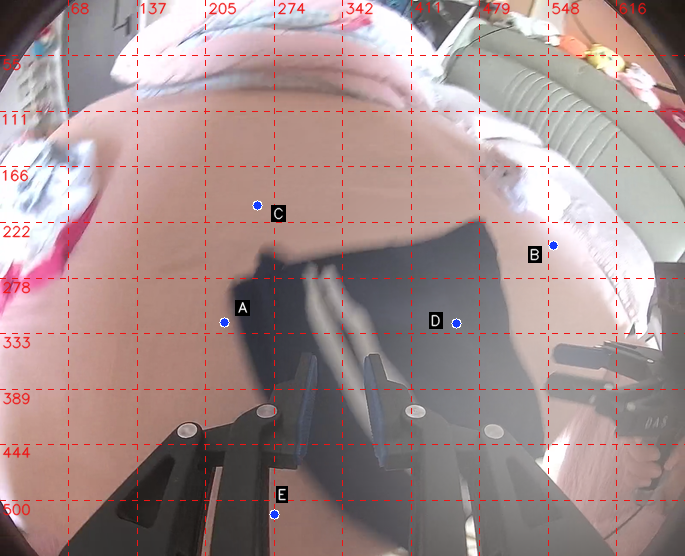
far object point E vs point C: point C
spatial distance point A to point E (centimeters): 13.1
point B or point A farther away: point B
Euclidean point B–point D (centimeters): 32.5
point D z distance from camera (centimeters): 19.7
